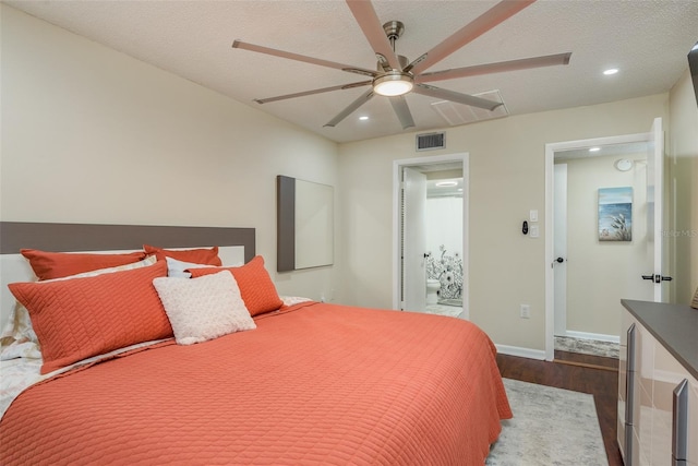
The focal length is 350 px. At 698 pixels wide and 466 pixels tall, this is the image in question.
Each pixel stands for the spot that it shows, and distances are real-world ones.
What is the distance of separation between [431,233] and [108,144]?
5.32 meters

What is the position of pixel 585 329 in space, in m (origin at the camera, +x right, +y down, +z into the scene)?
(2.89, 1.17, 4.29)

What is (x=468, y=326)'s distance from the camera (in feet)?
6.97

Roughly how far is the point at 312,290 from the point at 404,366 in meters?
2.74

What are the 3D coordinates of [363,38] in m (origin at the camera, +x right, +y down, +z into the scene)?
(0.09, -1.18, 2.13)

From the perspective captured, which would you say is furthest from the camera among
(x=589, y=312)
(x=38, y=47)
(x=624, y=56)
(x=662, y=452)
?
(x=589, y=312)

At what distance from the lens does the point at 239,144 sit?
3189 mm

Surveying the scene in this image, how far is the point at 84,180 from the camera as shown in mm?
2150

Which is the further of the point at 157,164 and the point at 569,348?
the point at 569,348

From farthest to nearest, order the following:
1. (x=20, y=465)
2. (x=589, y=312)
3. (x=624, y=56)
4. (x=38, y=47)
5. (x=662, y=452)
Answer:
(x=589, y=312), (x=624, y=56), (x=38, y=47), (x=662, y=452), (x=20, y=465)

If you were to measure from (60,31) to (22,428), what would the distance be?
2.11 m

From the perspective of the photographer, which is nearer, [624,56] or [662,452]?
[662,452]

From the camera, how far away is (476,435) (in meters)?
1.57

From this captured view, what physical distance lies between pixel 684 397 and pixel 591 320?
3722 mm

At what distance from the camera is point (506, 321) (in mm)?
3619

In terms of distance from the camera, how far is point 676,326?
4.84 ft

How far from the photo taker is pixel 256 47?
1611 mm

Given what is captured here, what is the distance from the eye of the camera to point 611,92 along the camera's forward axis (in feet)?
9.62

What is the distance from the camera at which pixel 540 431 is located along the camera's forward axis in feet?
7.16

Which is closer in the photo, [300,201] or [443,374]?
[443,374]

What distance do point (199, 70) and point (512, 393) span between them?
3.38m

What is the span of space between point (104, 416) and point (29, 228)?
142 cm

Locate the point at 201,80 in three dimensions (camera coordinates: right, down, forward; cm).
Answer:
(-115, -119, 273)
